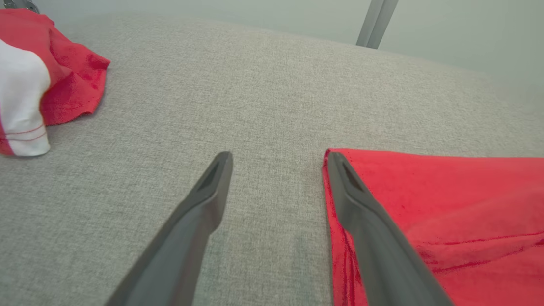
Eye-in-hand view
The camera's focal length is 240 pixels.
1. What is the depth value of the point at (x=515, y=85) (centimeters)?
It's 35.6 centimeters away.
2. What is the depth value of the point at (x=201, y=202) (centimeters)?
It's 7.8 centimeters away.
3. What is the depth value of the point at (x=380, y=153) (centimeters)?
It's 19.0 centimeters away.
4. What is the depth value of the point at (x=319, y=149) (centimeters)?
It's 19.1 centimeters away.
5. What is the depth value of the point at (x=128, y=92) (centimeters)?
It's 21.0 centimeters away.
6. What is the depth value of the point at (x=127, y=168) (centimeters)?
It's 16.0 centimeters away.
